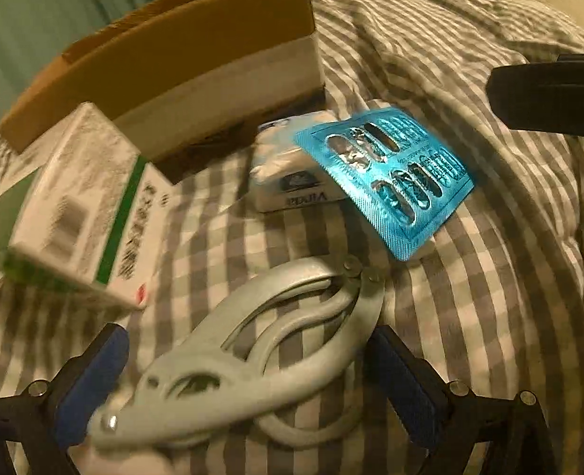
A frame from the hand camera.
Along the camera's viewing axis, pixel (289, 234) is 13.2 centimeters out.
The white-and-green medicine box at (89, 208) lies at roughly 9.9 centimeters from the camera.
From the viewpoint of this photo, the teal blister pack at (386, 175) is 11.7 centimeters away.
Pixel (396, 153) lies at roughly 12.8 centimeters from the camera.
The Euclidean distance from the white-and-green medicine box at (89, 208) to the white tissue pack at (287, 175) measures 8.8 centimeters.
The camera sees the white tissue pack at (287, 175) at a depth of 12.9 centimeters.
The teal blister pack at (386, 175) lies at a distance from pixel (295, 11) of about 11.4 centimeters.
